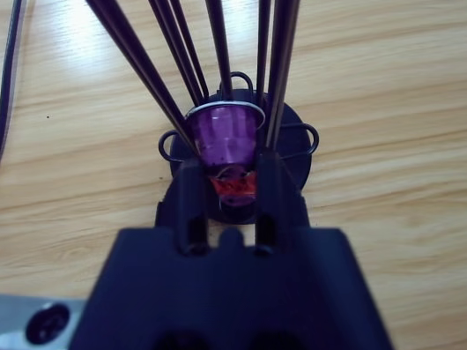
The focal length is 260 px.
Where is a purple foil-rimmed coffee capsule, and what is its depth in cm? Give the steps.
Location: (225, 126)
Opposite edges: (225, 101), (225, 166)
Size in the image = 166 - 101 = 65 px
Real size: about 2.9 cm
Depth = focal length * real size / size in the image = 260 * 2.9 / 65 = 11.6 cm
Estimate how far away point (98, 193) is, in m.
0.209
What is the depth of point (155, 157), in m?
0.214
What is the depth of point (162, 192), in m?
0.206
